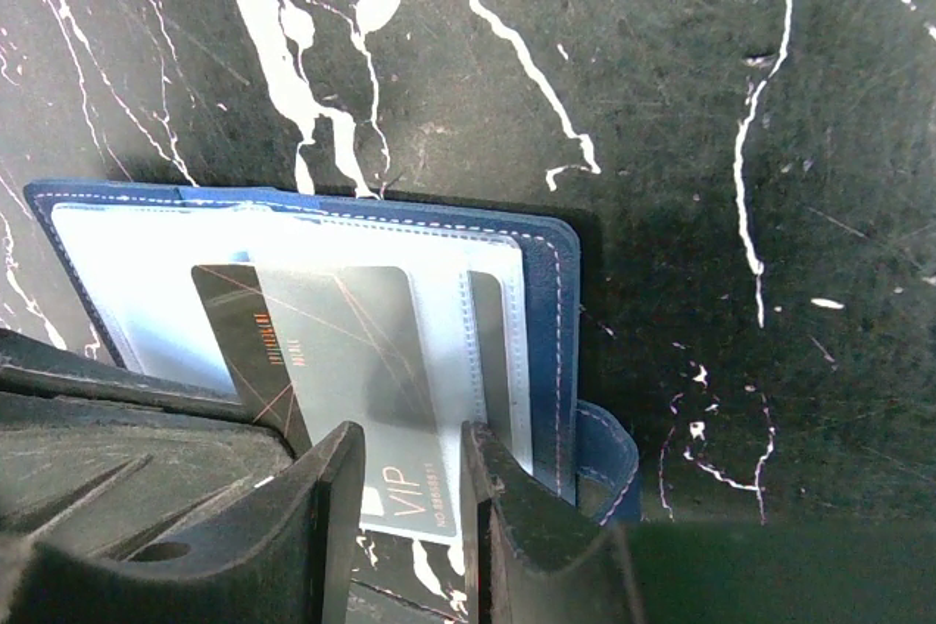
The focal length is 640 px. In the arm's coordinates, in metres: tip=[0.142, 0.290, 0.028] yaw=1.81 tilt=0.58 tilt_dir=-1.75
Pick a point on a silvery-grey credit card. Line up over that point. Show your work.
Silvery-grey credit card: at (317, 327)
Going straight down, the gripper lands at: (420, 420)
Offset right in the picture ≈ -0.026 m
Offset up in the picture ≈ 0.021 m
Picture right, in the arm's axes = (cos(yaw), sin(yaw)) = (cos(1.81), sin(1.81)) = (-0.237, 0.972)
Picture up, in the arm's axes = (-sin(yaw), cos(yaw)) = (-0.972, -0.237)
Move = offset right × picture right + offset up × picture up = -0.026 × (-0.237, 0.972) + 0.021 × (-0.972, -0.237) = (-0.014, -0.030) m
Target = tip + move = (0.142, 0.290) + (-0.014, -0.030) = (0.128, 0.260) m
Distance to move = √((-0.014)² + (-0.030)²) = 0.033 m
Already lined up (within 0.02 m)? 0.033 ≥ 0.02, so no
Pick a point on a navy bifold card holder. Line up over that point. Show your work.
Navy bifold card holder: at (580, 452)
Going straight down, the gripper lands at: (420, 420)
Offset right in the picture ≈ 0.037 m
Offset up in the picture ≈ 0.001 m
Picture right, in the arm's axes = (cos(yaw), sin(yaw)) = (cos(1.81), sin(1.81)) = (-0.237, 0.972)
Picture up, in the arm's axes = (-sin(yaw), cos(yaw)) = (-0.972, -0.237)
Move = offset right × picture right + offset up × picture up = 0.037 × (-0.237, 0.972) + 0.001 × (-0.972, -0.237) = (-0.010, 0.036) m
Target = tip + move = (0.142, 0.290) + (-0.010, 0.036) = (0.132, 0.326) m
Distance to move = √((-0.010)² + 0.036²) = 0.037 m
Already lined up (within 0.02 m)? 0.037 ≥ 0.02, so no
